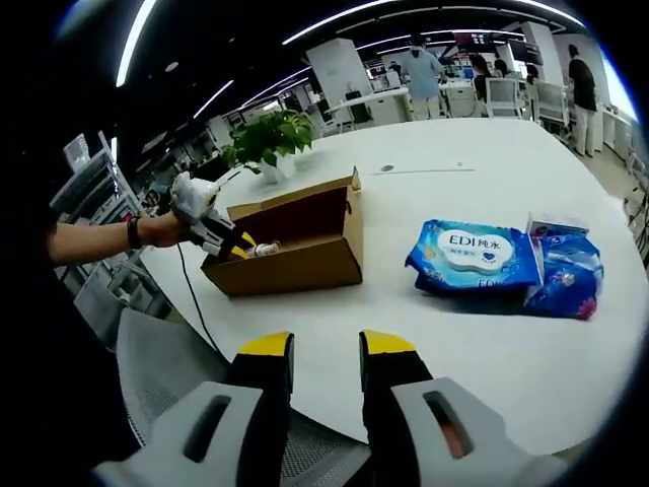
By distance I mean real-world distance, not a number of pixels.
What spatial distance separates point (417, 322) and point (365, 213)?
0.27m

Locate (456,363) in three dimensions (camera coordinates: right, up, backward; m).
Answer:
(0.144, -0.135, -0.173)

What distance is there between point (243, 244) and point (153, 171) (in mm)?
6114

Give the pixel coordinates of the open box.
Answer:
[295,249]

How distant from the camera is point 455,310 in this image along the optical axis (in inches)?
8.66

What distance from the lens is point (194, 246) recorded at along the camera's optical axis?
0.71 meters

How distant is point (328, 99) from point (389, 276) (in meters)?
5.55

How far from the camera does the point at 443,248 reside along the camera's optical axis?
24.9 centimetres

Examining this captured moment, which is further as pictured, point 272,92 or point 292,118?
point 272,92

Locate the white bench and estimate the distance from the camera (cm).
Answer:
[477,345], 17.5 cm

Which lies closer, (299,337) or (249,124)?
(299,337)

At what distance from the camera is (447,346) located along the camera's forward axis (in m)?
0.19

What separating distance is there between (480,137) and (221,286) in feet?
2.93

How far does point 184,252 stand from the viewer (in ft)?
2.36

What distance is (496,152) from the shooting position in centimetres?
44.1

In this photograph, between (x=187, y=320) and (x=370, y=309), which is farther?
(x=187, y=320)

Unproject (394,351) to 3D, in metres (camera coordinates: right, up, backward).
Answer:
(0.030, -0.049, -0.081)

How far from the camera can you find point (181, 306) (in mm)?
446

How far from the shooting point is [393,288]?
0.934 feet
